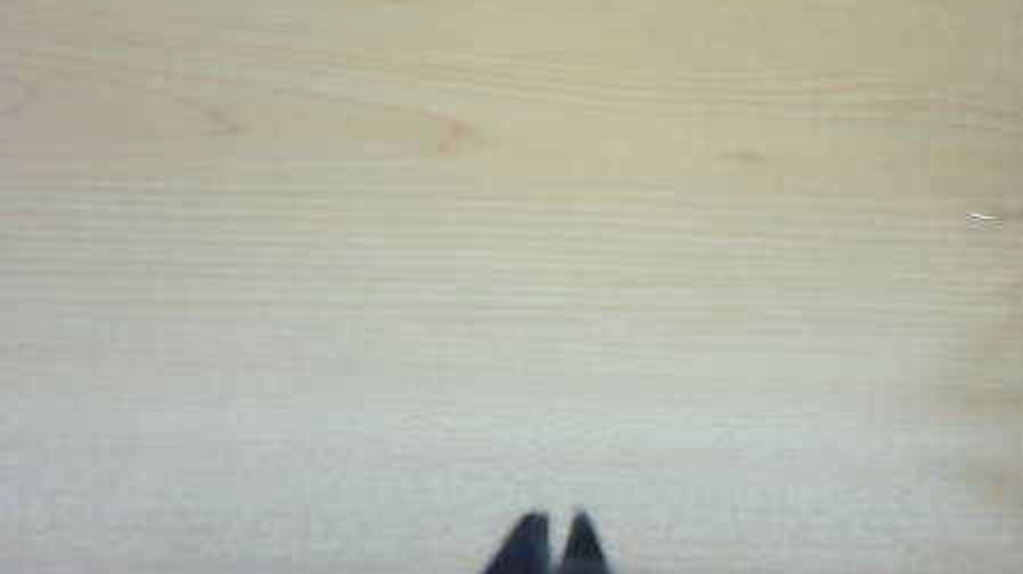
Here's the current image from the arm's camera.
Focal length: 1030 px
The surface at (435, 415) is 0.0 centimeters above the table.
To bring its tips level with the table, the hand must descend 12.0 centimeters.
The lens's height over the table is 20.9 centimeters.
